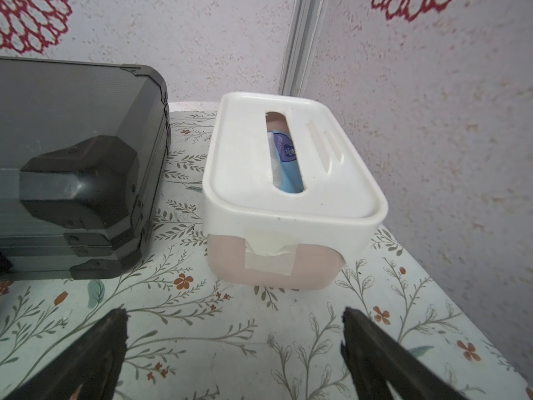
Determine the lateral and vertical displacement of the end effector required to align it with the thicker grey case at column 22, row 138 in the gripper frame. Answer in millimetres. Left 147 millimetres / up 52 millimetres
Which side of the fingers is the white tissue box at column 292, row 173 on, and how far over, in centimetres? Right 4.6 centimetres
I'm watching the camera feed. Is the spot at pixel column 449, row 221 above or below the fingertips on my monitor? Above
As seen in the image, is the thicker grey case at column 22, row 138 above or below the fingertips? Above
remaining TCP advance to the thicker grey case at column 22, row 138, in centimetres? 8.9 centimetres
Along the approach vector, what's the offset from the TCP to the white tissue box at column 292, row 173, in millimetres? 113 millimetres
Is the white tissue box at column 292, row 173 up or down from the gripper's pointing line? Up
